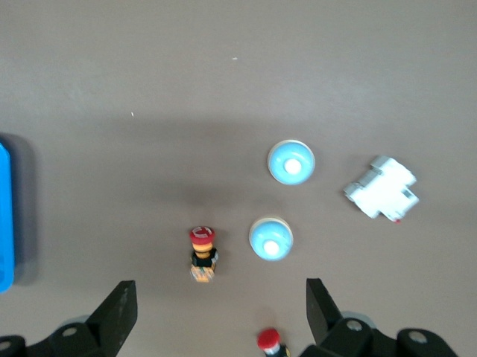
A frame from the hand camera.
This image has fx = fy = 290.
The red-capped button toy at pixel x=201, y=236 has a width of 3.6 cm.
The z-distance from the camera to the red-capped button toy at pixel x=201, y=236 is 42.2 cm.
